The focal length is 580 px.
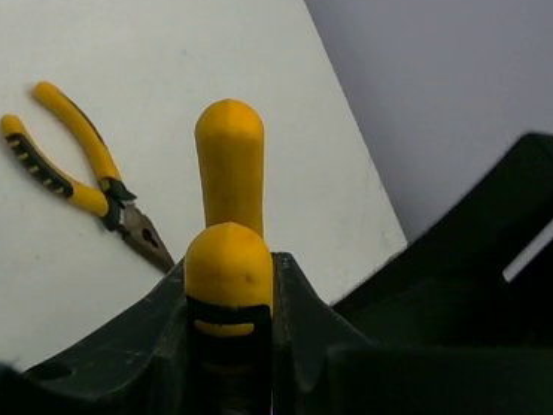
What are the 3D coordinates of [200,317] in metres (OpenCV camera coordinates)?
(-0.014, 0.020, 0.106)

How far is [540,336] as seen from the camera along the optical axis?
0.616ft

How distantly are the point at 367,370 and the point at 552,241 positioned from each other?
17.6 cm

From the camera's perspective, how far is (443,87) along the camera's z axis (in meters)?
0.69

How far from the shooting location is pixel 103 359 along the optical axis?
0.260 feet

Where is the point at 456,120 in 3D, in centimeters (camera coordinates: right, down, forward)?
(21.2, -10.3, 69.0)

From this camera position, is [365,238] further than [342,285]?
Yes

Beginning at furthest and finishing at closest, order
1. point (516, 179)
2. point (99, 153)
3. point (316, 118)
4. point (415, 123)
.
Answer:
point (415, 123) → point (316, 118) → point (99, 153) → point (516, 179)

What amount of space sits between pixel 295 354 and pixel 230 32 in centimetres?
51.1

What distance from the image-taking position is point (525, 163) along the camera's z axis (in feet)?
0.58

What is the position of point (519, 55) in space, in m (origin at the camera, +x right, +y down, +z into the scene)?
(0.265, -0.165, 0.638)

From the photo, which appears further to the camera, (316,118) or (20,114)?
(316,118)

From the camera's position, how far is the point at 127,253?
0.39m

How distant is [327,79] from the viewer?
26.94 inches

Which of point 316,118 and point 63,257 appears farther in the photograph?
point 316,118

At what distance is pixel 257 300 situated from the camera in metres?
0.12

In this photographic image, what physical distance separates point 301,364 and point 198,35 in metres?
0.48

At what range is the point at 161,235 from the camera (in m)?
0.42

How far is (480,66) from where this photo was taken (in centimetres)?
66.0

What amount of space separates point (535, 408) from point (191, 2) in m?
0.54

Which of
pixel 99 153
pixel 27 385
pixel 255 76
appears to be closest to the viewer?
pixel 27 385

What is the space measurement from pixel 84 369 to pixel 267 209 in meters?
0.45

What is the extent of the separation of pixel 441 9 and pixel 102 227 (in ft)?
1.55
